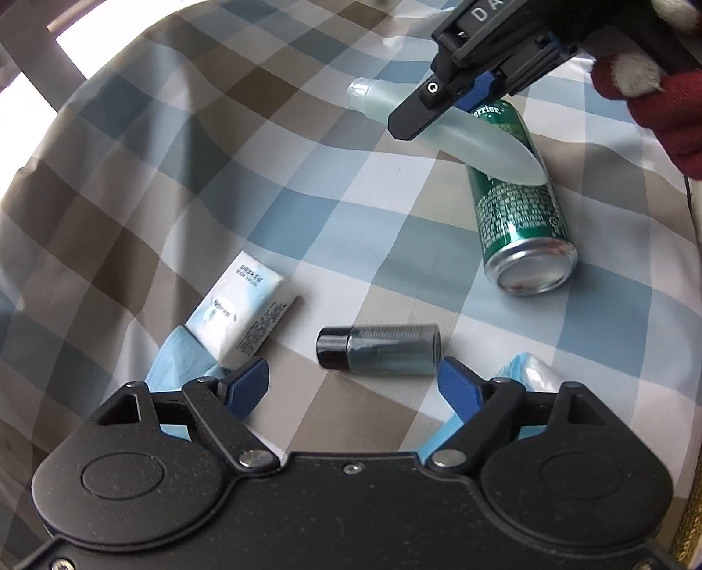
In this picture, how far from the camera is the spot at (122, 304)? Roughly 0.244 m.
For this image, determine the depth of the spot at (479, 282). It's about 0.192 m away.
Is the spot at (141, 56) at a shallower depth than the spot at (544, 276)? nope
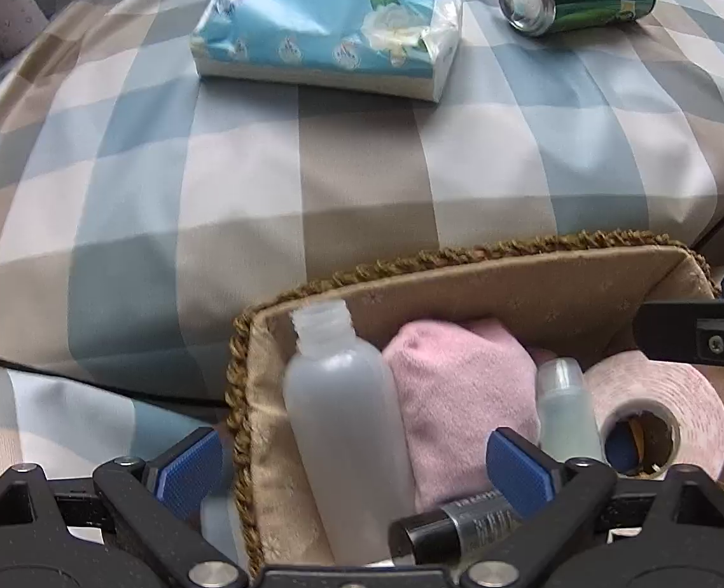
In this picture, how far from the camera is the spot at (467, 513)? Roughly 0.169 m.
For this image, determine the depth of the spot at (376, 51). It's about 0.218 m away.
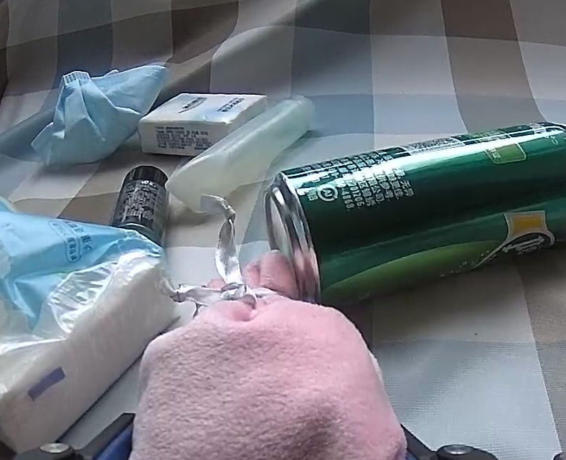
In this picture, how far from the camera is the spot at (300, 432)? Roughly 0.103 m.
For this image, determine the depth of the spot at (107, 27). It's about 0.468 m away.
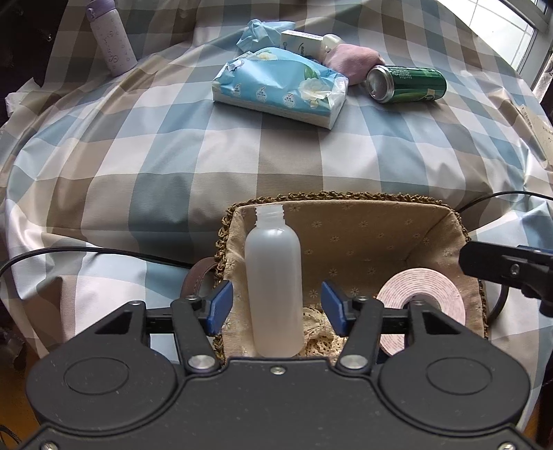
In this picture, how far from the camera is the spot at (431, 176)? Roughly 0.252 m.
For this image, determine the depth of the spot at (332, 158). It's about 0.250 m away.
